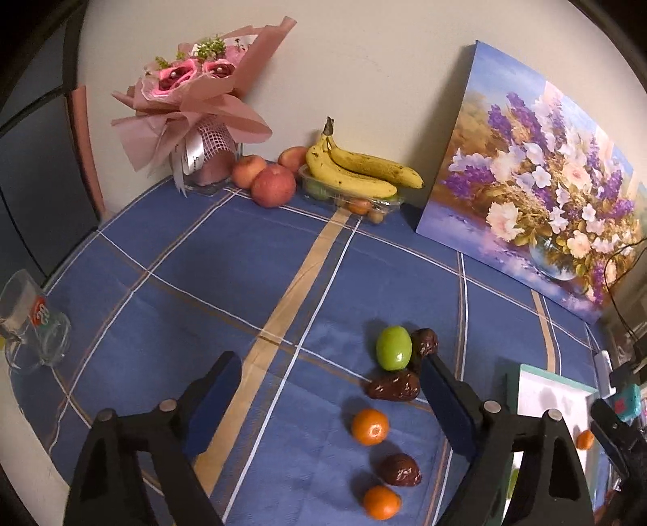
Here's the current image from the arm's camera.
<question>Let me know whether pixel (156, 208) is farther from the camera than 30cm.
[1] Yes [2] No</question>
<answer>1</answer>
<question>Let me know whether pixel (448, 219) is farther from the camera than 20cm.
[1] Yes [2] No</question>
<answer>1</answer>
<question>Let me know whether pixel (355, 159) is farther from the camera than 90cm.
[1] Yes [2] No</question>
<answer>2</answer>
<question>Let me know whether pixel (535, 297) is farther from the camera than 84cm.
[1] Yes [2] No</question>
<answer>2</answer>
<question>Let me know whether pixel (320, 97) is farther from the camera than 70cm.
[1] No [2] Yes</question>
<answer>1</answer>
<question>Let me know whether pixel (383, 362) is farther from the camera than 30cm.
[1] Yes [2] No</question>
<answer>2</answer>
